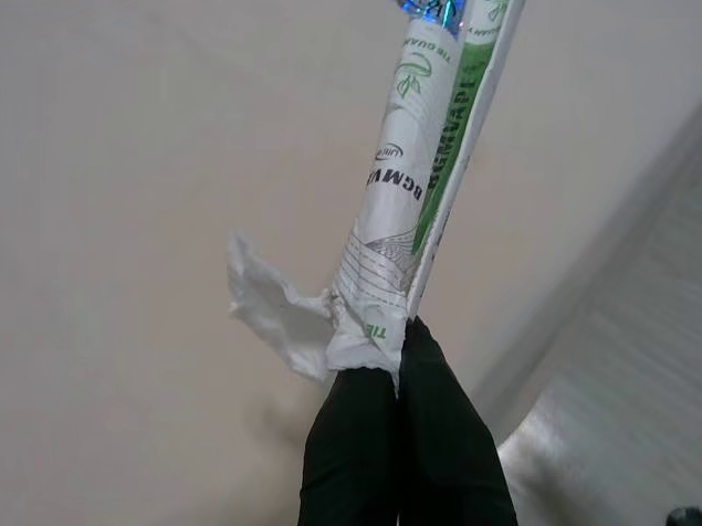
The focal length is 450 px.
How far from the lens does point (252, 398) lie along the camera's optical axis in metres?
0.288

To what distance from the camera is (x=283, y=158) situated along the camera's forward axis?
14.71 inches

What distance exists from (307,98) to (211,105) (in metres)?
0.092

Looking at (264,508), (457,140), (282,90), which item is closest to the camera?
(457,140)

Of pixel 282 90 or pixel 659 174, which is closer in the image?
pixel 659 174

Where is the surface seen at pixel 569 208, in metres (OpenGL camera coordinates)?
(0.153, 0.038, -0.313)

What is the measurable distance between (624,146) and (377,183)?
12.14 inches

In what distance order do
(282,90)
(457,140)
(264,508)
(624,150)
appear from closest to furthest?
(457,140)
(264,508)
(624,150)
(282,90)

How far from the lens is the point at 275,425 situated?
27.9 cm

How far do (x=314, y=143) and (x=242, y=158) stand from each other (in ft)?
0.205

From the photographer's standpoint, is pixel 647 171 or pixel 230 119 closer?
pixel 647 171

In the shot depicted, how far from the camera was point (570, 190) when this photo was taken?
0.319 metres

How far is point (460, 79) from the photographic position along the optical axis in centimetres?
11.8

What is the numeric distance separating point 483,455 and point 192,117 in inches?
16.44

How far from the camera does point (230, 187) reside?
36.9 cm

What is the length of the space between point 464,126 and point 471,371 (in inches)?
7.64

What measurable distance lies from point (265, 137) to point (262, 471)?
262mm

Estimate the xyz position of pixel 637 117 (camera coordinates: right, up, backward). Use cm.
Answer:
(22.1, 11.2, -34.2)

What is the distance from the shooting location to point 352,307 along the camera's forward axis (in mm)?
89

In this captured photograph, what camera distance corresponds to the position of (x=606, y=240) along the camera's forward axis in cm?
30.3

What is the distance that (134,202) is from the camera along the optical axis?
1.243 feet

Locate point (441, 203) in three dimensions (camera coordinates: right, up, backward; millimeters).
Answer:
(23, 15, -113)

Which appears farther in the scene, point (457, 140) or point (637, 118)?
point (637, 118)
